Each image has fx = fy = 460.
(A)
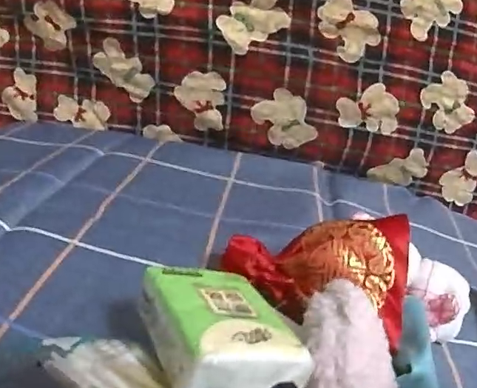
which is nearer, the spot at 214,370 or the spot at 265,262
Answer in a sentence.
For the spot at 214,370 versus the spot at 265,262, closer to the camera is the spot at 214,370.
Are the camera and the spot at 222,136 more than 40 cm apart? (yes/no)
Yes
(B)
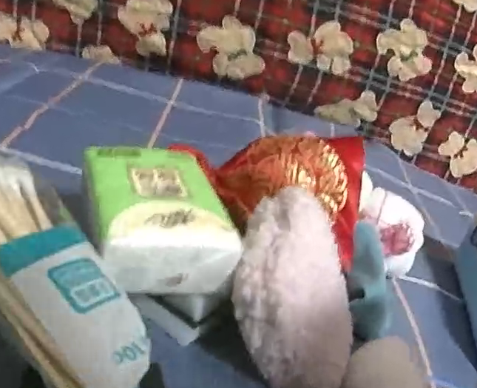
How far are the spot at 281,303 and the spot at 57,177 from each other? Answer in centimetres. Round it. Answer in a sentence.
The segment joining the spot at 281,303 and the spot at 57,177 has a length of 16 cm.
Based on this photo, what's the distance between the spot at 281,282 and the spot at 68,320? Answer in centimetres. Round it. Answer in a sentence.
The Euclidean distance from the spot at 281,282 to the spot at 68,320 measures 8 cm.
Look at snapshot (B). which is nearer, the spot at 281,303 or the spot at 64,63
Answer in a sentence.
For the spot at 281,303 versus the spot at 64,63, closer to the camera is the spot at 281,303.
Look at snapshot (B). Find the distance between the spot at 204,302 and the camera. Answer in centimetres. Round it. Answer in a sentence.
Looking through the camera, the spot at 204,302 is about 17 cm away.
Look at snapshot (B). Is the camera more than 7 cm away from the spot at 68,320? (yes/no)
Yes
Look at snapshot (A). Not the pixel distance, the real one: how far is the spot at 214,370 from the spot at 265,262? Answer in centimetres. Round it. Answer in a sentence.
The spot at 265,262 lies at a distance from the spot at 214,370 of about 14 cm.
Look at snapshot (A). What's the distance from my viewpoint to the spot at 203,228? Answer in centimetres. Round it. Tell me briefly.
The scene depth at the spot at 203,228 is 35 cm.
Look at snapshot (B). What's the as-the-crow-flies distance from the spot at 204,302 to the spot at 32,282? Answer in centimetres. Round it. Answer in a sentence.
The 3D distance between the spot at 204,302 and the spot at 32,282 comes to 8 cm.
